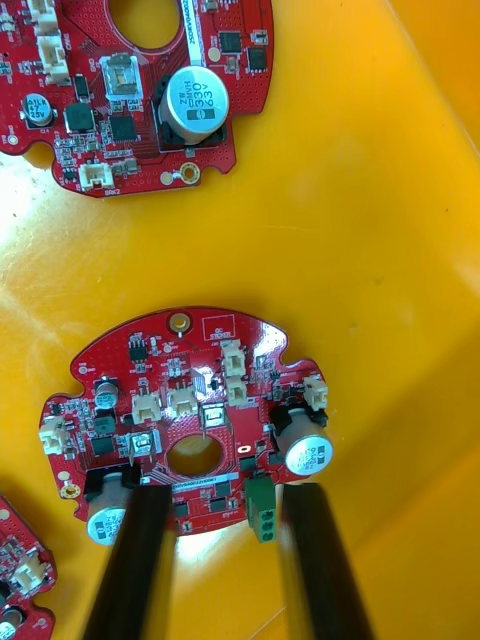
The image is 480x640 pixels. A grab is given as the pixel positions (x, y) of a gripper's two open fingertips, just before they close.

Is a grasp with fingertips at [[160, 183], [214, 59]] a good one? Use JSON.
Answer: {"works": true}

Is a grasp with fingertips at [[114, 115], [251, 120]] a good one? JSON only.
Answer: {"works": true}

